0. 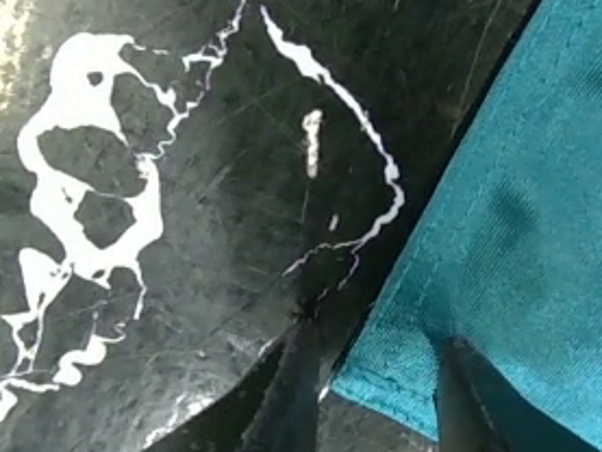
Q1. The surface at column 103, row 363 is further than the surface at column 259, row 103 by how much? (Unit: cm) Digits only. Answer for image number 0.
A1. 2.6

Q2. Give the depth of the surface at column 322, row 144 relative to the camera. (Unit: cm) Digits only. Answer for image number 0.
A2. 13.5

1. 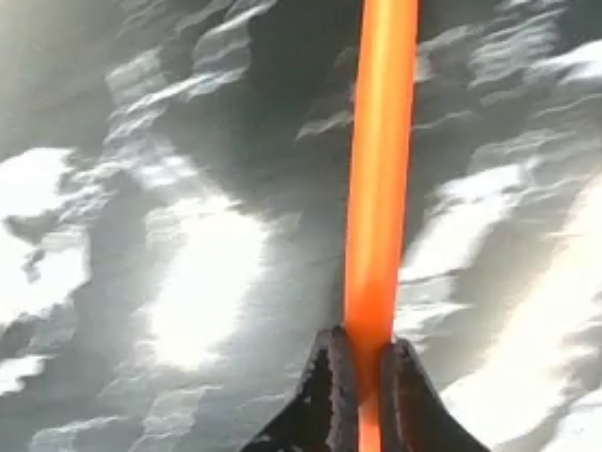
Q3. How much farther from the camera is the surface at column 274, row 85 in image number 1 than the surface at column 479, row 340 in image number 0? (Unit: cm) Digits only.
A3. 5.7

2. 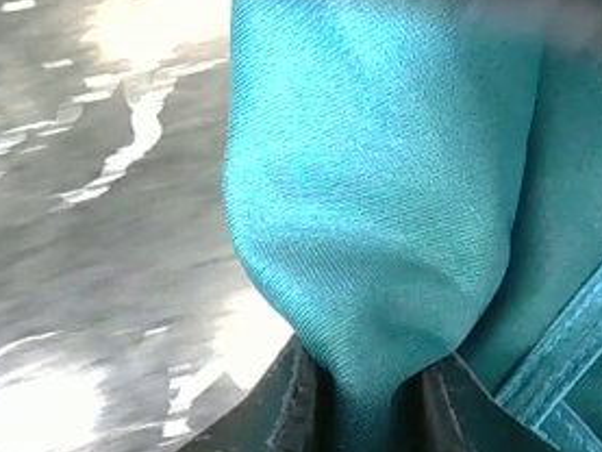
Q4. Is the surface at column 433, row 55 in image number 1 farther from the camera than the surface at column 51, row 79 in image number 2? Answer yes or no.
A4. Yes.

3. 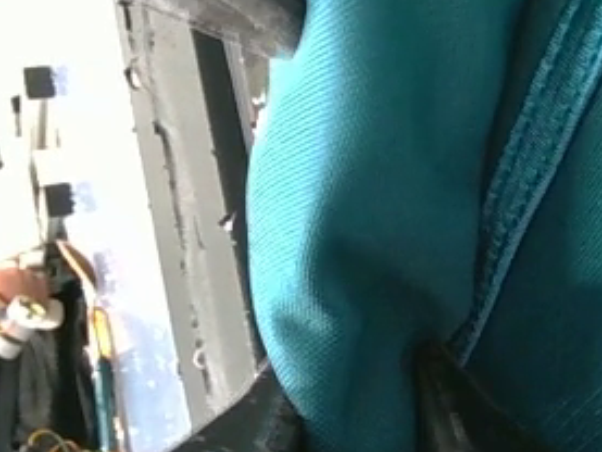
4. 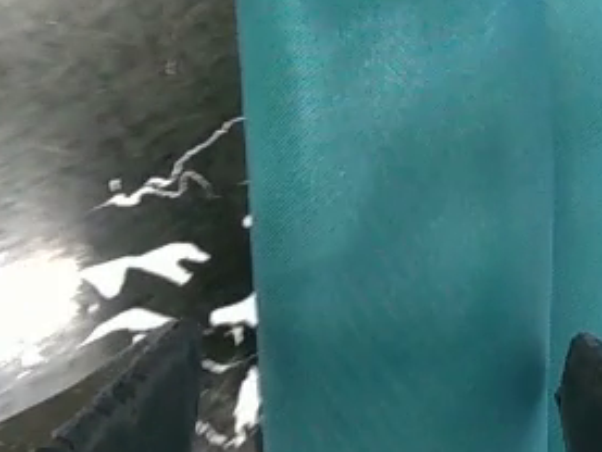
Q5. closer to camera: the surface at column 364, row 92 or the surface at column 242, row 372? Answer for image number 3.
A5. surface at column 364, row 92

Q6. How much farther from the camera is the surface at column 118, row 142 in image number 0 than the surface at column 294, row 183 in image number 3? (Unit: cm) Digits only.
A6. 3.3

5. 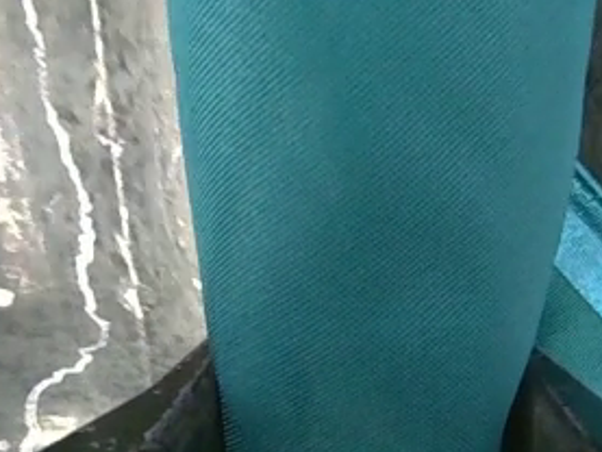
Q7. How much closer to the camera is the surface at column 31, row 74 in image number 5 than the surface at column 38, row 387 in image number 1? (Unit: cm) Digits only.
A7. 8.5

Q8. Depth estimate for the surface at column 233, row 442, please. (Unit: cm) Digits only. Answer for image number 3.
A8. 9.5

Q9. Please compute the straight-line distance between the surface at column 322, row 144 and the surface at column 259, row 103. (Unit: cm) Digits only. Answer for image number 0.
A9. 1.2

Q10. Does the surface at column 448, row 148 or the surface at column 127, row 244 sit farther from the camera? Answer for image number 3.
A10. surface at column 127, row 244

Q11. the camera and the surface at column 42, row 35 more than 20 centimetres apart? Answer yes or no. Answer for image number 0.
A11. No.

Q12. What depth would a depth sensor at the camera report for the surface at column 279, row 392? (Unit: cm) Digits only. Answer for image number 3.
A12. 11.2

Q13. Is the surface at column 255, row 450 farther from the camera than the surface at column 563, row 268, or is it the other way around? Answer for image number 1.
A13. surface at column 563, row 268

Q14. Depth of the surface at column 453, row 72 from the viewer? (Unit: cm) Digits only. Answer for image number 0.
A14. 12.7

